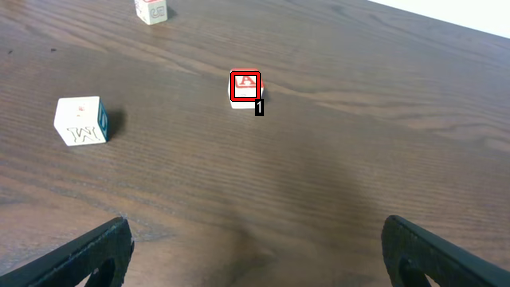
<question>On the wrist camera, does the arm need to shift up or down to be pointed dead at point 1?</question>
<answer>To point right at point 1, the image-frame shift for the gripper is up.</answer>
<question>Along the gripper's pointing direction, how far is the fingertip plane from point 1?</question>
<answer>The gripper's remaining advance to be level with point 1 is 18.4 cm.</answer>
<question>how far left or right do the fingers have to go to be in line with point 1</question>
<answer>Taken left-right from the claw, point 1 is located 0.8 cm to the left.</answer>
